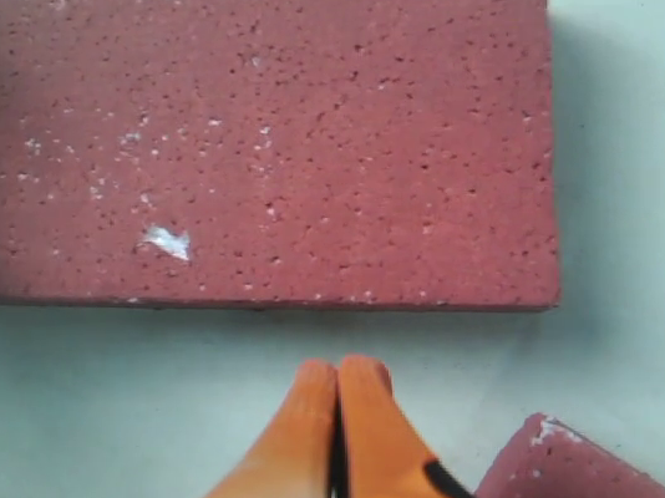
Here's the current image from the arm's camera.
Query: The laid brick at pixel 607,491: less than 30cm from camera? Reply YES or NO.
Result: YES
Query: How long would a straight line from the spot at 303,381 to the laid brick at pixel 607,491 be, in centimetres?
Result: 10.2cm
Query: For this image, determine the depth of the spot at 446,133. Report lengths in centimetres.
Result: 18.6cm
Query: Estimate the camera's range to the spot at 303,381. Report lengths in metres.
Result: 0.104m
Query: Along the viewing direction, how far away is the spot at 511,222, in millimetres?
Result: 177mm
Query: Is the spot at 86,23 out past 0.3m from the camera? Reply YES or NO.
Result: NO
